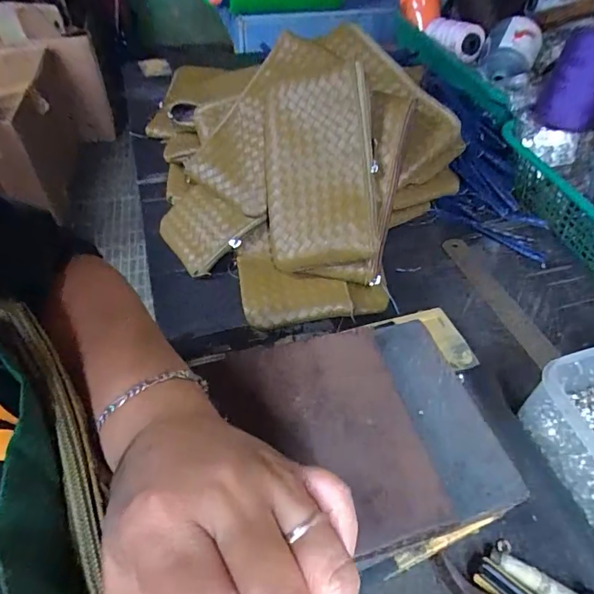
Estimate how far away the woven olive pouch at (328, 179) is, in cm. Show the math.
Opposite edges: (312, 76), (326, 266)
Real size ≈ 19.3 cm
Size in the image = √((326 - 312)² + (266 - 76)²) = 191 px
Focal length ≈ 440 px
Distance = focal length × real size / size in the image = 440 × 19.3 / 191 = 44.5 cm
